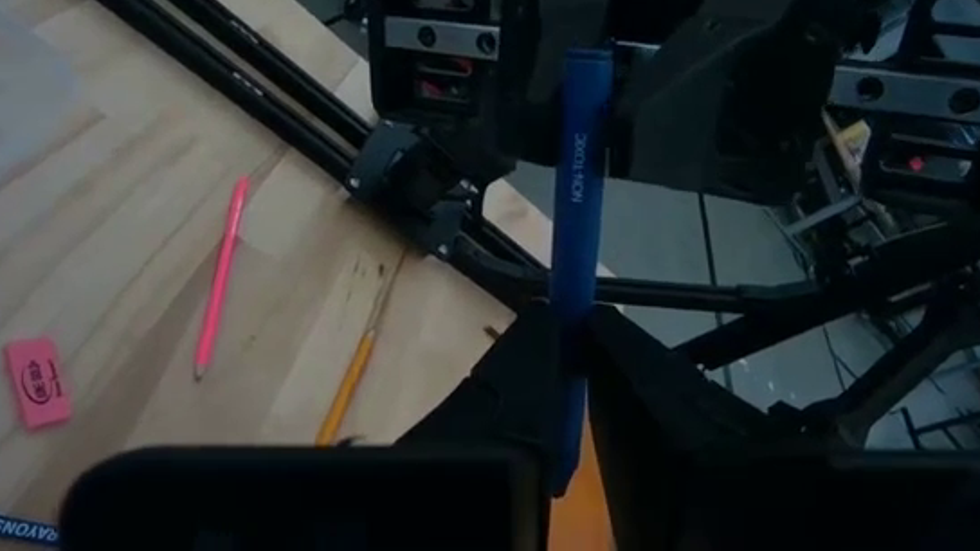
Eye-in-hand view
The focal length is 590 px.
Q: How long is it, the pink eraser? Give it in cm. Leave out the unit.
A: 4.8
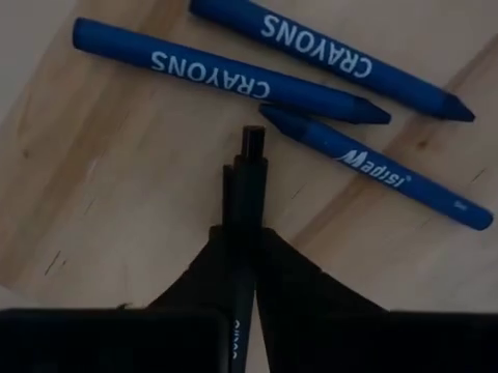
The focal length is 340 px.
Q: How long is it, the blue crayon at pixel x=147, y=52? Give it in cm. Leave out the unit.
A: 8.4
